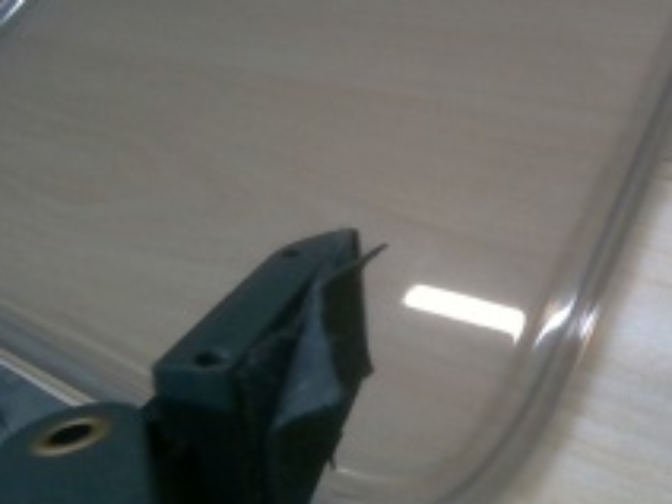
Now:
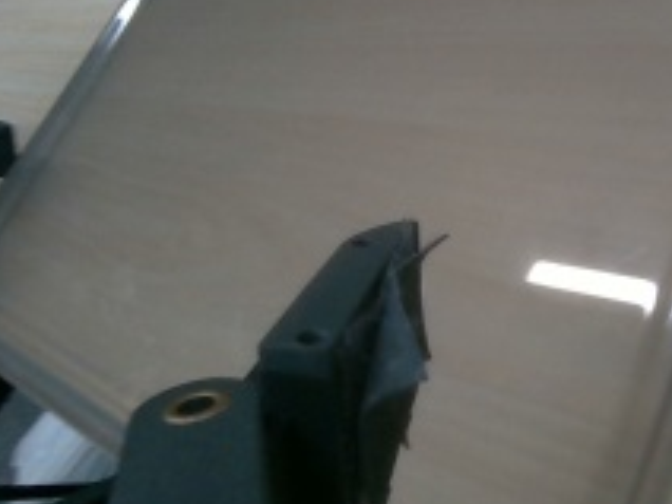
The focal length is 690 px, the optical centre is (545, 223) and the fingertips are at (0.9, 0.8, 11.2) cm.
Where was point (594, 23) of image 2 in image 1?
[522, 22]
